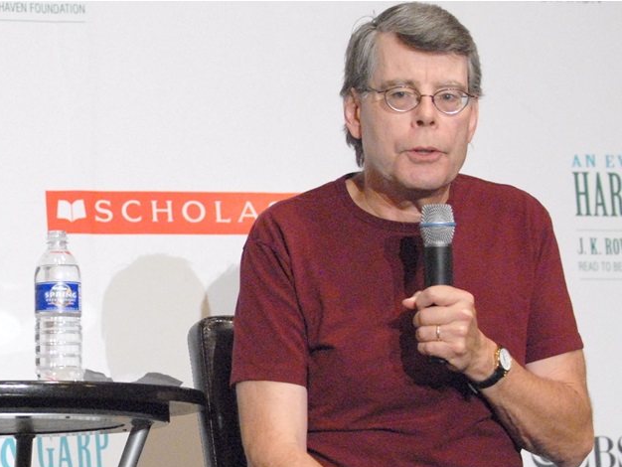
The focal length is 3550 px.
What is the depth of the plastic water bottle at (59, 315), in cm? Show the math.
Endpoints: (54, 230), (60, 381)
Physical size ≈ 22.2 cm
Size in pixels = sqrt((60 - 54)^2 + (381 - 230)^2) = 151 px
Depth = focal length * physical size / size in pixels = 3550 * 22.2 / 151 = 521.9 cm
